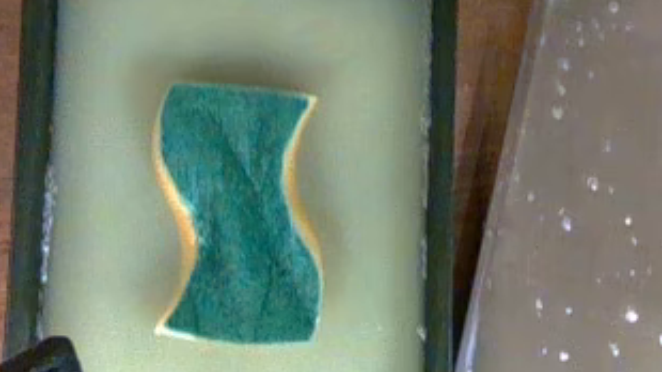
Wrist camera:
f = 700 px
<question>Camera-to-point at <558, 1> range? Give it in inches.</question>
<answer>14 in</answer>
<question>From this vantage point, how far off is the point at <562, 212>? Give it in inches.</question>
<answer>14 in</answer>
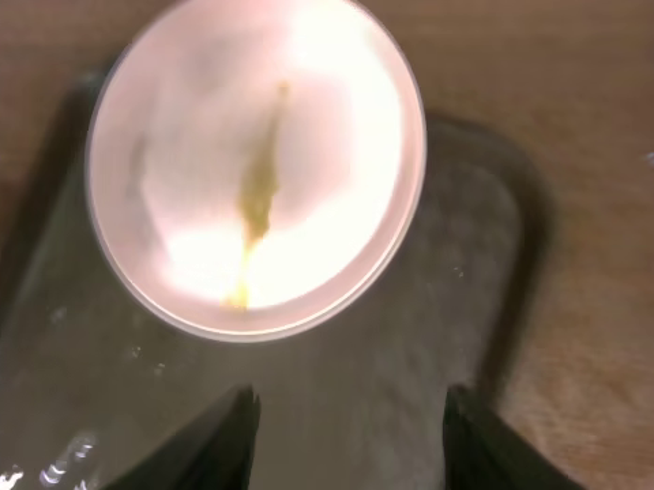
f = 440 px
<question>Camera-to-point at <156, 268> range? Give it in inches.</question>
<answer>10 in</answer>
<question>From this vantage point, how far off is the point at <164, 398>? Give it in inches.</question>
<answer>10 in</answer>
